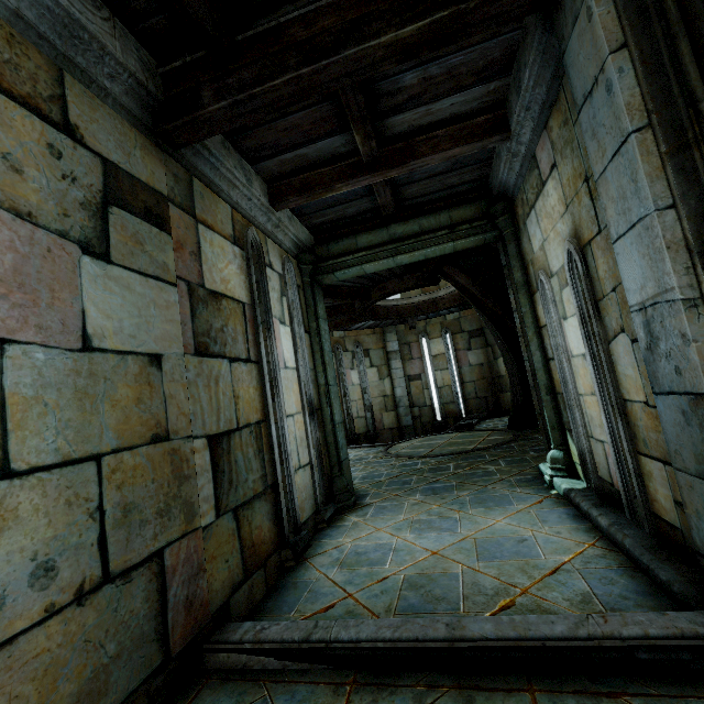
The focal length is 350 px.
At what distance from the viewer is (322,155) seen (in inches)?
162

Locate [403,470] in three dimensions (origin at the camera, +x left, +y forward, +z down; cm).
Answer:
(-102, 699, 235)

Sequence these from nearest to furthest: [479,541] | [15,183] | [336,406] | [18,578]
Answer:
[18,578], [15,183], [479,541], [336,406]

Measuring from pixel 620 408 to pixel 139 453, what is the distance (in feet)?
11.8

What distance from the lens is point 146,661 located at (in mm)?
1954

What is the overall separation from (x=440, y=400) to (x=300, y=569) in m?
11.0

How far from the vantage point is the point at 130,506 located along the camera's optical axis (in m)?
2.03

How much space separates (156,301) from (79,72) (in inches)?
58.8

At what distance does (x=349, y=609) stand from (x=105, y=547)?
1.78 meters

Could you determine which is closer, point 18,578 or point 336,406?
point 18,578

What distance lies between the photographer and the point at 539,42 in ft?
9.12

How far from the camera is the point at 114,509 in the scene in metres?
1.94

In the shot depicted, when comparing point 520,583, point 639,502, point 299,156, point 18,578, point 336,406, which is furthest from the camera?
point 336,406

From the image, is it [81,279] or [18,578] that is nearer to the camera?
[18,578]

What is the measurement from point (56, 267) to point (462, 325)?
13054 mm

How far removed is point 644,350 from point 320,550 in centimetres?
347

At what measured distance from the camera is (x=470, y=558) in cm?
314

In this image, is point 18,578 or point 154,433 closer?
point 18,578

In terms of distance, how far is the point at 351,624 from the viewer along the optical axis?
225 cm

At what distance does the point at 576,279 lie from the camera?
330 centimetres

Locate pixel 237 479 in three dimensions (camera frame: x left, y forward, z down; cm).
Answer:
(99, 304, 110)

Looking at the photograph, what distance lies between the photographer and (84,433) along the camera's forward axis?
1858mm

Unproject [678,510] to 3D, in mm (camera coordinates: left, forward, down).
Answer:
(-2246, 2424, 1095)
